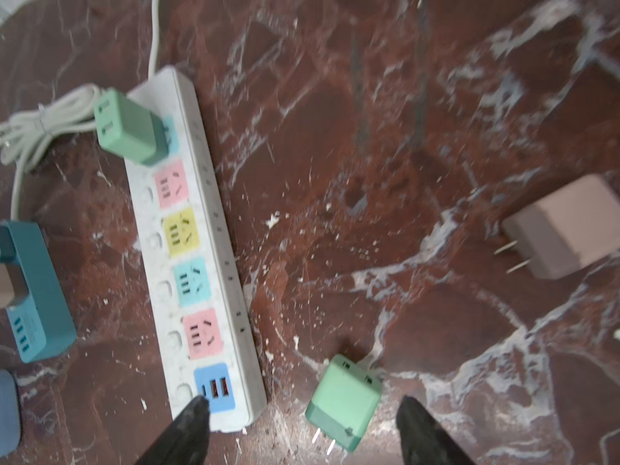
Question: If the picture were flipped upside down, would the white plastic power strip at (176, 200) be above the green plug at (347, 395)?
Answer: no

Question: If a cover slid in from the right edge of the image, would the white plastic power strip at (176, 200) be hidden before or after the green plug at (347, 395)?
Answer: after

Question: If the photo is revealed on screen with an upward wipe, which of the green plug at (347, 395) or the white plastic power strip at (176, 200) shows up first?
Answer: the green plug

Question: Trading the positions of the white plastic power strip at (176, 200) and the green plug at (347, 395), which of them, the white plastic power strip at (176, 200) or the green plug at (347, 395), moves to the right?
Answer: the white plastic power strip

